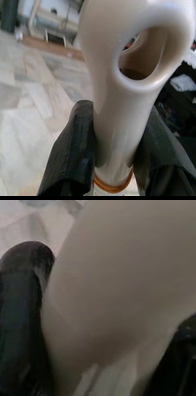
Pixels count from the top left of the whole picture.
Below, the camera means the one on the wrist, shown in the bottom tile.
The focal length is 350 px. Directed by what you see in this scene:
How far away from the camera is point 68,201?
123.9cm

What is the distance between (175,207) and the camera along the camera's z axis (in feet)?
0.21

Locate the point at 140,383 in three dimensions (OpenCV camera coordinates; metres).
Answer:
(0.008, 0.017, 0.077)

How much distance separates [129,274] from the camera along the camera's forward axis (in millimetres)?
74

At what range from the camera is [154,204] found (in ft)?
0.21

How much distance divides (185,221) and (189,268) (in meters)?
0.01

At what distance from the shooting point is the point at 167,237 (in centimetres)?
6.6

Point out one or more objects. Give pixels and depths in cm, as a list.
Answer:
- dustpan handle [165,248]: 6.8 cm

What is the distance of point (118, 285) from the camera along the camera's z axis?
0.250 feet

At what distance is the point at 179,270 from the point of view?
7.1cm

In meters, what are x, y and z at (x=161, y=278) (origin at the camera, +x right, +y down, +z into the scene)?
(0.012, -0.004, 0.072)

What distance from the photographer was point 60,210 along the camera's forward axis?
47.24 inches
